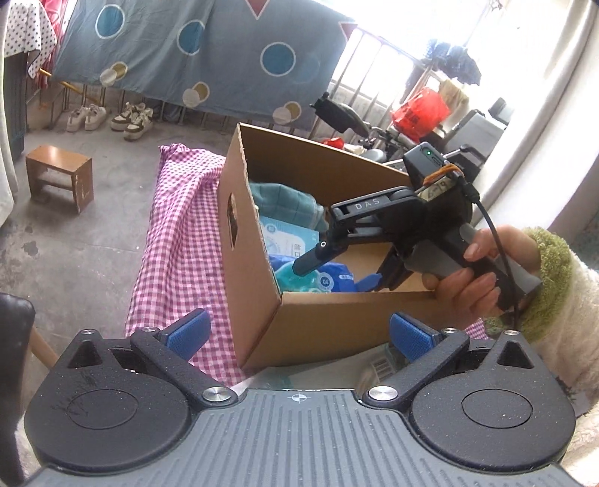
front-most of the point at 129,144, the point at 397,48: point at 129,144
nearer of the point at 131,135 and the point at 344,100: point at 131,135
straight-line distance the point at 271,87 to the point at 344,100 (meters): 0.52
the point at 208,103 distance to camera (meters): 1.51
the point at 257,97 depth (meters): 1.55
